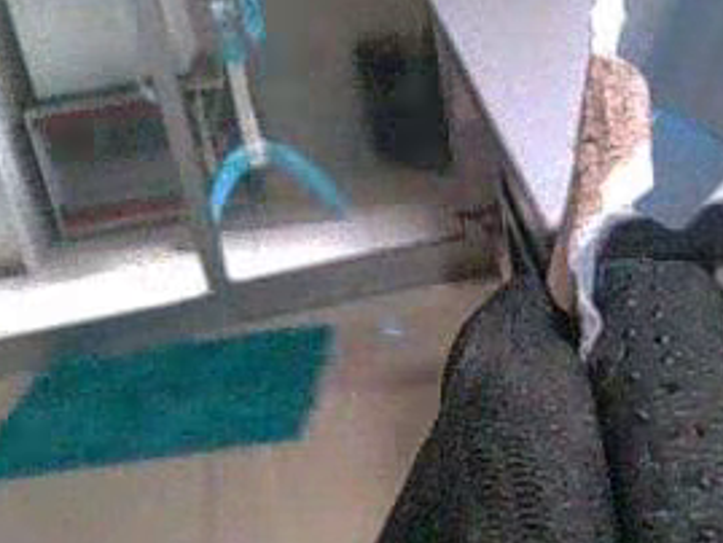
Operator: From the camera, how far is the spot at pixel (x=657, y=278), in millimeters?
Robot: 87
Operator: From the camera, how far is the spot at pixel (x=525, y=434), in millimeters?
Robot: 67
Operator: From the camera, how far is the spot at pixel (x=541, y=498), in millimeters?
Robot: 62
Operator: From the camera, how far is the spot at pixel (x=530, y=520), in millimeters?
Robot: 61
